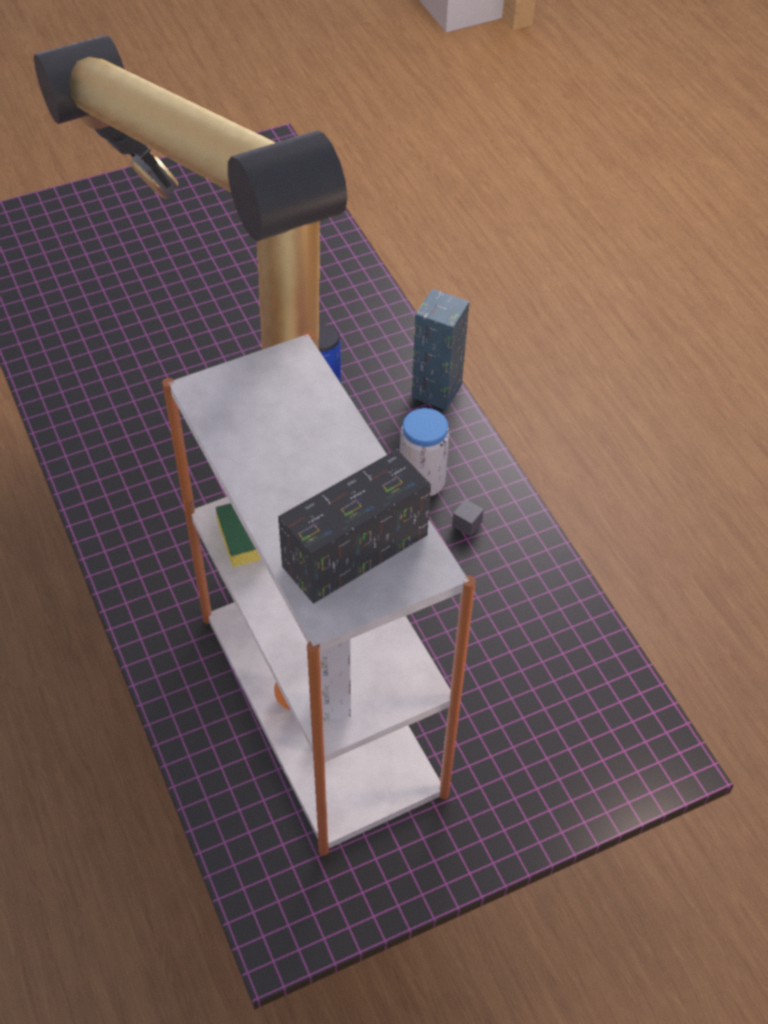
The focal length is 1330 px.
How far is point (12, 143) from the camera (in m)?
3.848
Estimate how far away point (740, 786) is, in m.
2.661
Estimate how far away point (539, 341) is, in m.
3.399
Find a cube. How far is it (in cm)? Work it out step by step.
Position in the image: (467, 517)
Opposite edges: (455, 510), (480, 524)
Size in pixels = √((480 − 455)² + (524 − 510)²) = 29 px
Physical size ≈ 4.9 cm
Distance from the camera = focal length × physical size / size in pixels = 1330 × 4.9 / 29 = 224.7 cm
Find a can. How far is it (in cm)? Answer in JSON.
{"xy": [153, 178], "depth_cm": 222.1}
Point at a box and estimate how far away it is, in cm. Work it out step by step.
Position in the image: (439, 348)
Opposite edges: (414, 347), (464, 351)
Size in pixels = √((464 − 414)² + (351 − 347)²) = 50 px
Physical size ≈ 9.1 cm
Distance from the camera = focal length × physical size / size in pixels = 1330 × 9.1 / 50 = 242.1 cm
